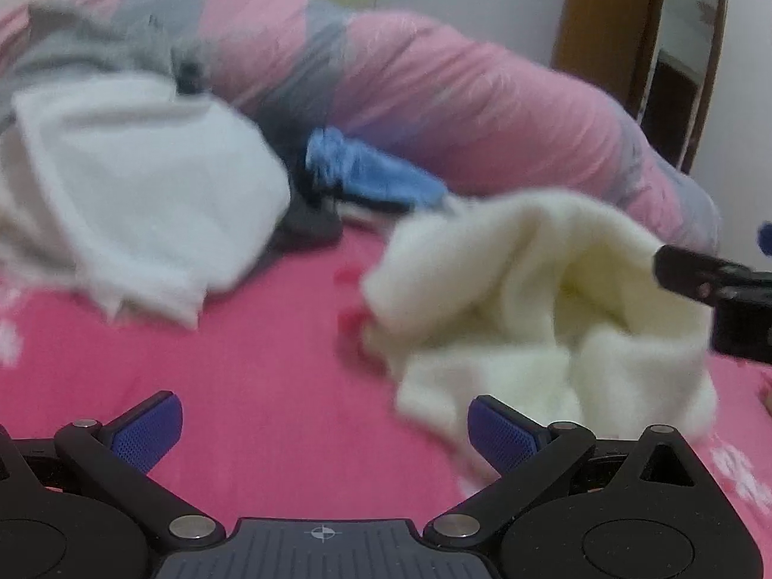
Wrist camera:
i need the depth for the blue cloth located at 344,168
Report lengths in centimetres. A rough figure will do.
About 51 cm
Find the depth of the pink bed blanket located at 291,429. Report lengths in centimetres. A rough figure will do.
About 24 cm
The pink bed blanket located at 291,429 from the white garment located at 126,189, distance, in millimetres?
About 228 mm
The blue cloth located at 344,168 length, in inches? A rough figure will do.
About 6 in
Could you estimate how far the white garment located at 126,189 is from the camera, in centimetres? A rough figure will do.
About 33 cm
